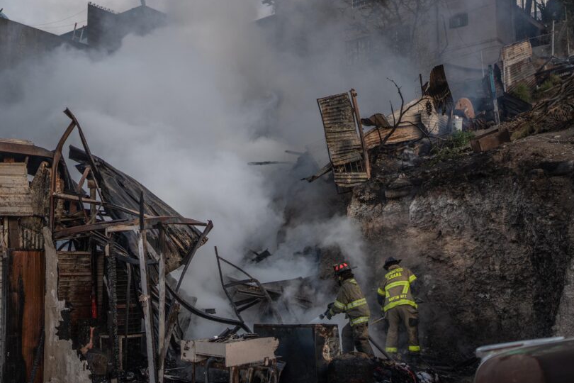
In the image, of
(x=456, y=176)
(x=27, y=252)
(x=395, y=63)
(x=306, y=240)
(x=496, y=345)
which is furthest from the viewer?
(x=395, y=63)

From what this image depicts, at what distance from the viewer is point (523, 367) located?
230 centimetres

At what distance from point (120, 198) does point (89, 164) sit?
76 cm

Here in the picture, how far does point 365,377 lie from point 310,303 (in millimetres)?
3954

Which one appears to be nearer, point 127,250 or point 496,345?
point 496,345

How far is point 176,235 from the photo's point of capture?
896cm

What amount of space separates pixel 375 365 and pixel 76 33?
27098mm

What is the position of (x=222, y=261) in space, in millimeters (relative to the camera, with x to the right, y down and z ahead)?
(-1366, 1484, 11027)

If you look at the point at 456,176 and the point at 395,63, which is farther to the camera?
the point at 395,63

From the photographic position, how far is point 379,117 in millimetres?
12656

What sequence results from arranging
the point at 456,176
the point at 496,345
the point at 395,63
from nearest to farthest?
1. the point at 496,345
2. the point at 456,176
3. the point at 395,63

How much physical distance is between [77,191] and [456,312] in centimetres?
662

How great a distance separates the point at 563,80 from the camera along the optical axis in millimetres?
16010

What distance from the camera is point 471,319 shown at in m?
8.60

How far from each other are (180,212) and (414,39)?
51.7ft

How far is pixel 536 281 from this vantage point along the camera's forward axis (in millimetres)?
8148

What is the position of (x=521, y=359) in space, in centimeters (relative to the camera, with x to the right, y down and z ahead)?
(102, 73, 232)

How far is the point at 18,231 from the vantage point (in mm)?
8127

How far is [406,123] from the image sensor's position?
1300 centimetres

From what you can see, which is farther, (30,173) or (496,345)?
(30,173)

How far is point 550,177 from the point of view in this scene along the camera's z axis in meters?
8.52

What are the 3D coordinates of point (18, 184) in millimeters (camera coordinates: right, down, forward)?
(-4319, -120, 8199)

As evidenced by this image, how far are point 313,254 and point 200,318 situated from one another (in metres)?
3.39
